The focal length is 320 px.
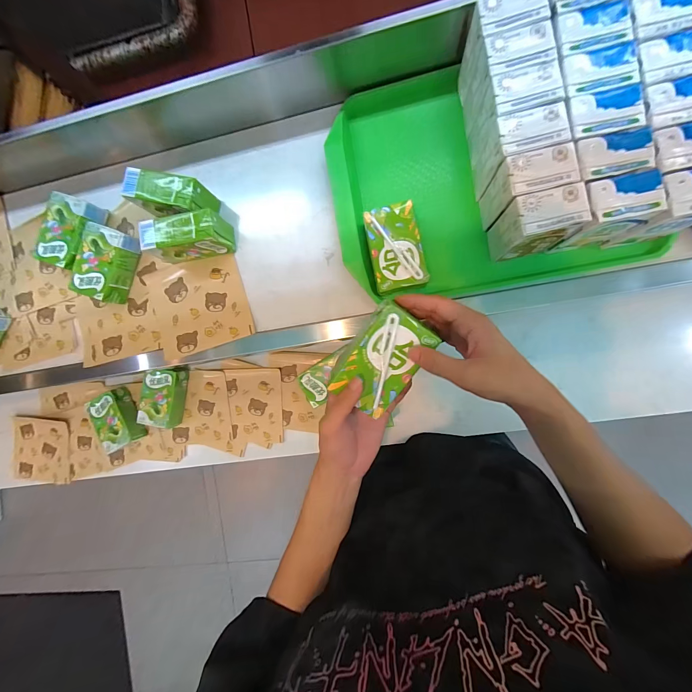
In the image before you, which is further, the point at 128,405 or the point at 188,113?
the point at 128,405

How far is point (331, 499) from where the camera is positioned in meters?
0.34

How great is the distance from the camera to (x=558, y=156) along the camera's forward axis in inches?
12.53

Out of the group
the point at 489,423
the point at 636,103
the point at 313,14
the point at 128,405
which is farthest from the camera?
the point at 313,14

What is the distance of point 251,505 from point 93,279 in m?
1.34

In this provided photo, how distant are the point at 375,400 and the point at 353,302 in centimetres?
18.5

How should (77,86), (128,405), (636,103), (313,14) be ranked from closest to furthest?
(636,103)
(128,405)
(77,86)
(313,14)

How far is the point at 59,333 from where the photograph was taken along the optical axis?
53.3cm

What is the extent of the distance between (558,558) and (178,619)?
6.340ft

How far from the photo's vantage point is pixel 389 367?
12.49 inches

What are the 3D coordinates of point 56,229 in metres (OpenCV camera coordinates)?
(-0.435, -0.176, 0.482)

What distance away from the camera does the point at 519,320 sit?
0.55 m

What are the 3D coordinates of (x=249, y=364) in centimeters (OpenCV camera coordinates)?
(-18.0, 3.5, 59.9)

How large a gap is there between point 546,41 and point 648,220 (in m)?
0.21

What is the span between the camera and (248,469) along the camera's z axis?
151.7cm

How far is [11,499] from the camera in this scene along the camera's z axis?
1.69 metres

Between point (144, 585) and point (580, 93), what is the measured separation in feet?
7.35

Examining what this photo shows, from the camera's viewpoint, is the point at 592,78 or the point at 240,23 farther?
the point at 240,23

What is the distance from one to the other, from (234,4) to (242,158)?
4.260 ft

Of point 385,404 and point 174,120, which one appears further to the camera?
point 174,120

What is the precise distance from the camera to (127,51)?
48.65 inches

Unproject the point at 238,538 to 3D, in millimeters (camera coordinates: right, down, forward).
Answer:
(-498, 894, 1491)

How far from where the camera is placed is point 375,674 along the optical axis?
213mm
